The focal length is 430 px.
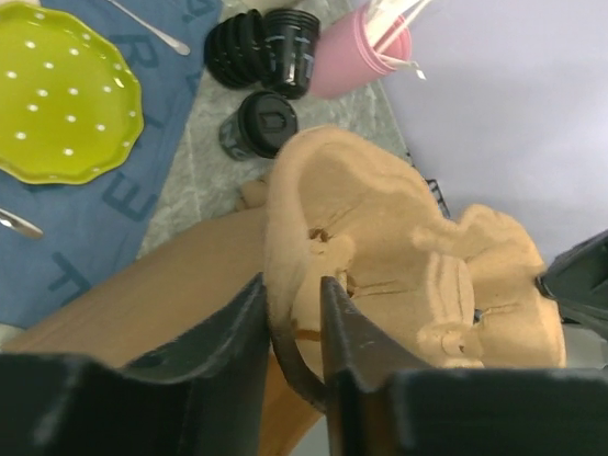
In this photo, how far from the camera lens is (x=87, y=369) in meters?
0.042

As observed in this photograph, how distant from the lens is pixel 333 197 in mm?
181

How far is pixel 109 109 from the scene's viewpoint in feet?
1.705

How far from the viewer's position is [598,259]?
0.266m

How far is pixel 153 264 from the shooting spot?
484 mm

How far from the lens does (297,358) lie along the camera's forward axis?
0.440 feet

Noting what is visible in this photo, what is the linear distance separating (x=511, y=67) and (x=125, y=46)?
593 mm

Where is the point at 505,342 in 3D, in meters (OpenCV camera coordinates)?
(0.120, 0.068, 0.251)

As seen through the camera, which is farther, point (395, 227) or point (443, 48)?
point (443, 48)

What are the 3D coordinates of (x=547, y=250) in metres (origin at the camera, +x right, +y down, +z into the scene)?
(0.472, 0.044, 0.819)

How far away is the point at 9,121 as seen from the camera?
0.457 meters

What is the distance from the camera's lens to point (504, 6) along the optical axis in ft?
2.184

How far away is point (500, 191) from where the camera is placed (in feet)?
2.711

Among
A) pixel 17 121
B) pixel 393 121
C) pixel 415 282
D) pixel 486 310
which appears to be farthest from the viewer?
pixel 393 121

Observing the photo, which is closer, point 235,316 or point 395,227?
point 235,316

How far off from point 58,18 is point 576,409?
1.947 feet

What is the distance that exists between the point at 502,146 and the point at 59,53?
707 mm

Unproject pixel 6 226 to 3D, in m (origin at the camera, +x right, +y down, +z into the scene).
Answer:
(-0.312, -0.002, 0.452)

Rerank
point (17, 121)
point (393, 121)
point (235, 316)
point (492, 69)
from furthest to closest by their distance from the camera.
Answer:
1. point (393, 121)
2. point (492, 69)
3. point (17, 121)
4. point (235, 316)

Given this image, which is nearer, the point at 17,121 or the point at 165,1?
the point at 17,121

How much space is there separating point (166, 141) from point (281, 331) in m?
0.489

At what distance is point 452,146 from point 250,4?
0.462 metres

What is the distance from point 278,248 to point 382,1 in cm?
58.6
